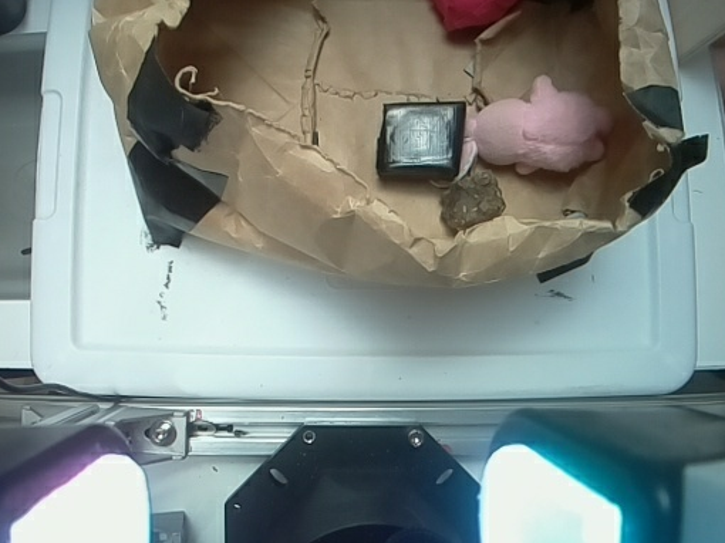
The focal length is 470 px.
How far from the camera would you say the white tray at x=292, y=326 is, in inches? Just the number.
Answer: 11.5
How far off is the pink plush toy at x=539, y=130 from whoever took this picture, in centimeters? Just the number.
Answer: 25.2
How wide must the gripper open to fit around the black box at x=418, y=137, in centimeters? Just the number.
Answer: 4.8
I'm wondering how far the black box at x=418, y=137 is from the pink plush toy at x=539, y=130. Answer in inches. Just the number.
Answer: 2.6
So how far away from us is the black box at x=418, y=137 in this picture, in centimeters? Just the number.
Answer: 26.8
